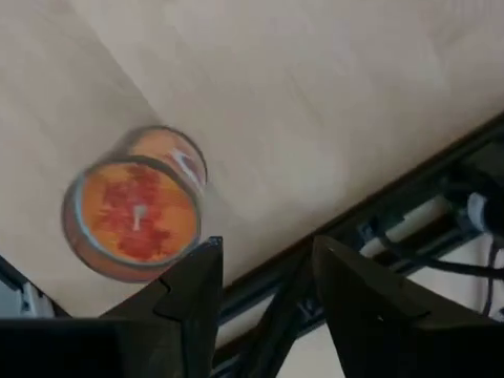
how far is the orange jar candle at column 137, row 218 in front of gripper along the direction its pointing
Looks like 8.2 cm.

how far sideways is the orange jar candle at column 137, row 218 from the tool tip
About 6.7 cm to the left.

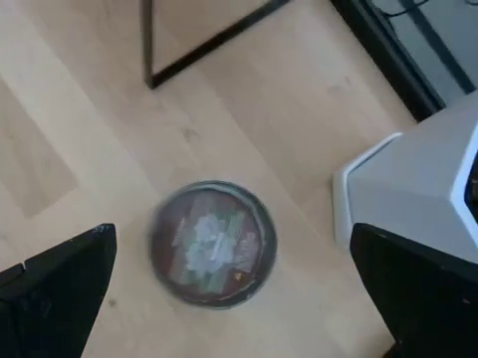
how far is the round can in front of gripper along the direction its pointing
Looks like 7.4 cm.

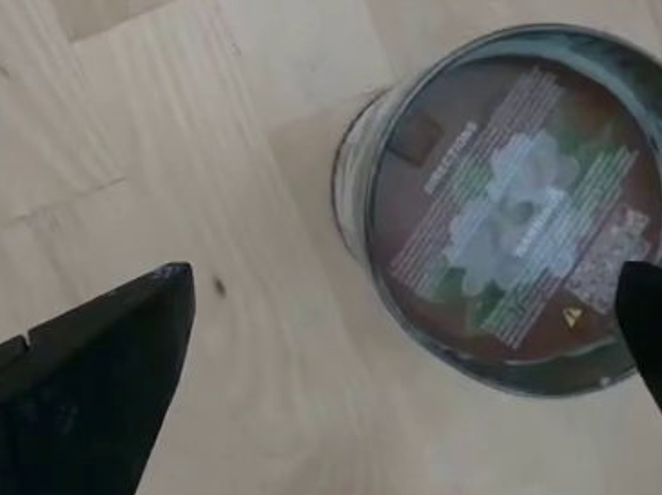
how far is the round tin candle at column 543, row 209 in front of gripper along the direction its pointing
Looks like 2.5 cm.

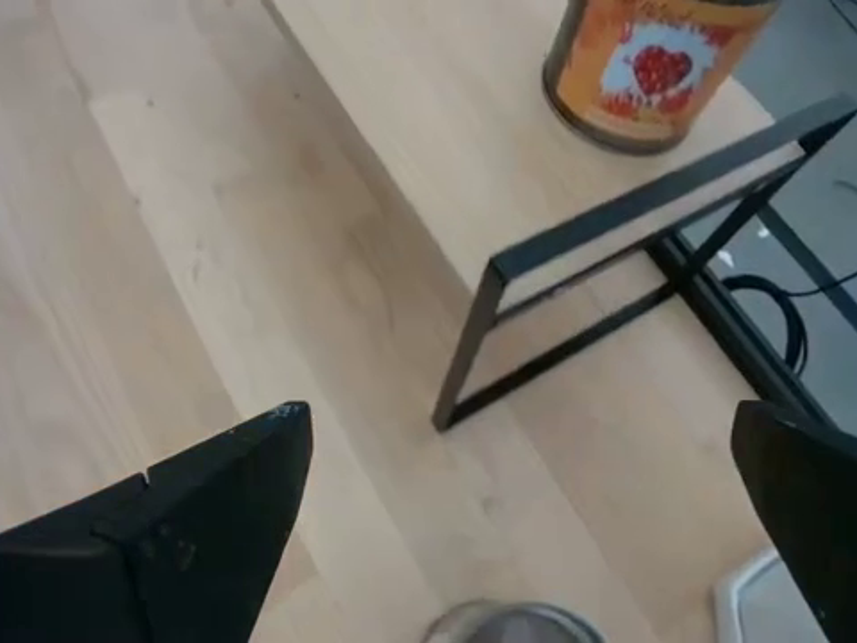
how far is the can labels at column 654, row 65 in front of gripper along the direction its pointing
Looks like 14.8 cm.

